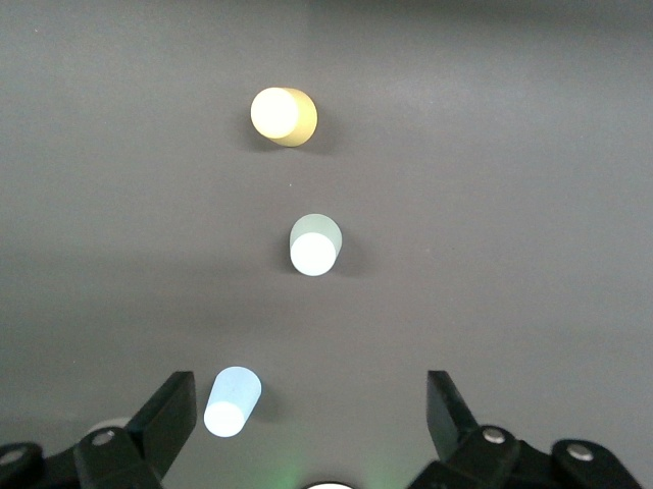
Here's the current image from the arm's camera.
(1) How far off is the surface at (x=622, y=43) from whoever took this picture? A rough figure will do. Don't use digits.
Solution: Five hundred eleven millimetres
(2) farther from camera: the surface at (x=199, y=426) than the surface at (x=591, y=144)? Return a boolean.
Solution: True
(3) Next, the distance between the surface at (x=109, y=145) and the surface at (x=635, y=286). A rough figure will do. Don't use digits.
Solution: Seven hundred ninety-two millimetres
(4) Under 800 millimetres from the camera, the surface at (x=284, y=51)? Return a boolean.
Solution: True
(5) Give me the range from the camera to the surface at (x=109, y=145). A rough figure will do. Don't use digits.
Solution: Five hundred forty-six millimetres
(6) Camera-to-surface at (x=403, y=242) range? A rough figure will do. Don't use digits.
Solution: Five hundred seventy-five millimetres
